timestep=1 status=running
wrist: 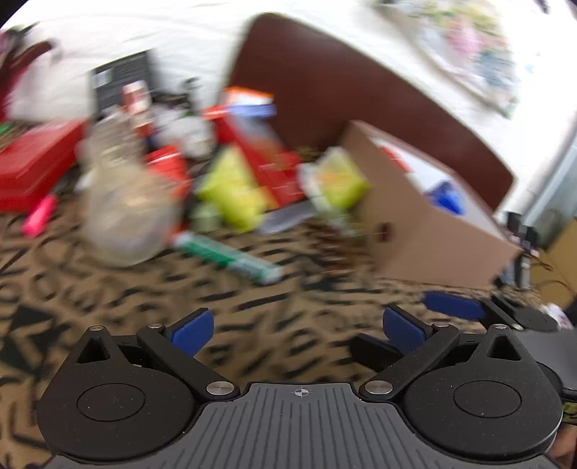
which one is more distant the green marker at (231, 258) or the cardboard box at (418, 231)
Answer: I'd go with the cardboard box.
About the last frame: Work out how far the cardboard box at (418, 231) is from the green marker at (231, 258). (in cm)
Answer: I'd say 20.3 cm.
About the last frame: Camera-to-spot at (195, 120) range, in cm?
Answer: It's about 30.5 cm away.
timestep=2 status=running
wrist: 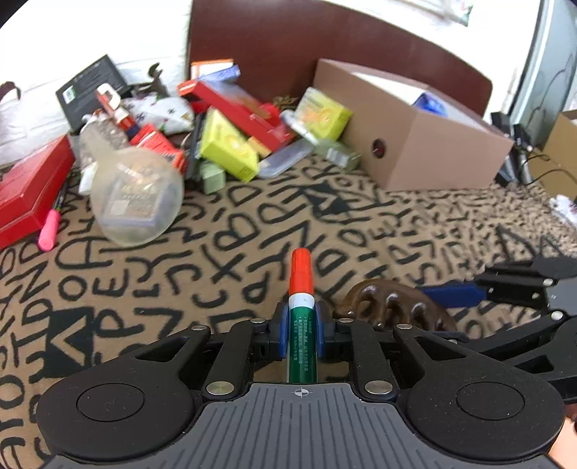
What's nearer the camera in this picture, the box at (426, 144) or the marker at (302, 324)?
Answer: The marker is the nearer one.
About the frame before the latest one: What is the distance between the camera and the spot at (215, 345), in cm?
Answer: 18.3 cm.
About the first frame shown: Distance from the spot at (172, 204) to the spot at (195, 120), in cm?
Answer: approx 15.6 cm
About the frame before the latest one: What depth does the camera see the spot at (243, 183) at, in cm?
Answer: Approximately 28.8 cm.
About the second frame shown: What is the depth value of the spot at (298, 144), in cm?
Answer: It's 35.6 cm away.
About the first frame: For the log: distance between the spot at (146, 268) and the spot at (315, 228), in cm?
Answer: They're about 21.0 cm apart.
